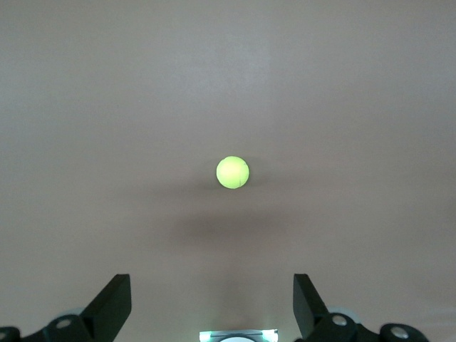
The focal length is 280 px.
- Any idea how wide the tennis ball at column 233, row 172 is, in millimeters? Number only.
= 64
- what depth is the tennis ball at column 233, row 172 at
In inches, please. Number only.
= 21.3
